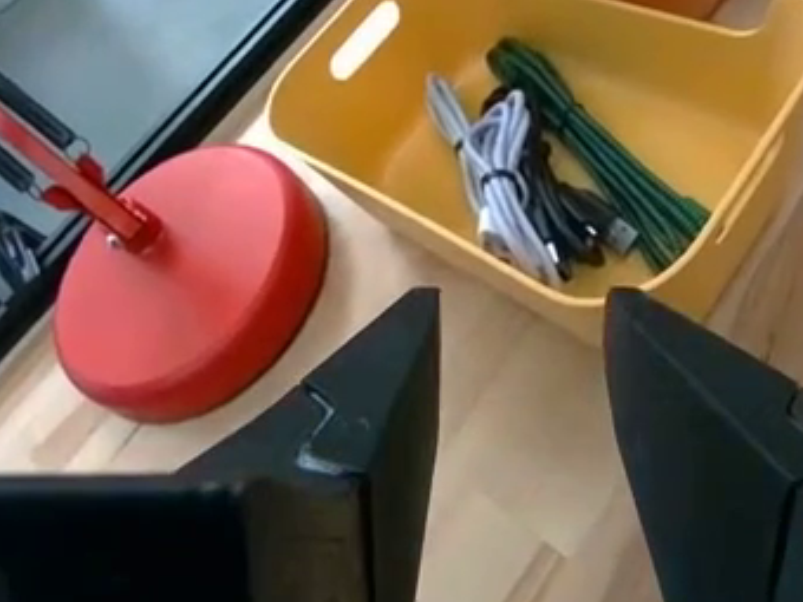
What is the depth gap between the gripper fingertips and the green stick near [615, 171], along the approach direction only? 214 millimetres
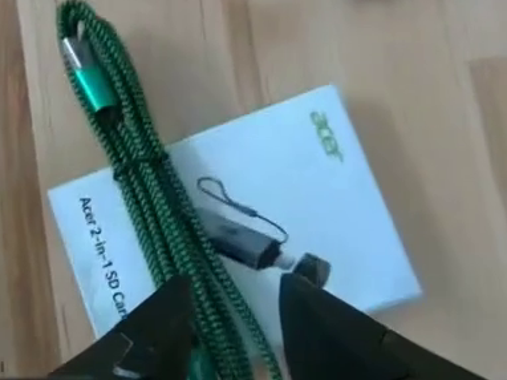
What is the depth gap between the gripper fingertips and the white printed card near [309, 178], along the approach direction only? 56 millimetres
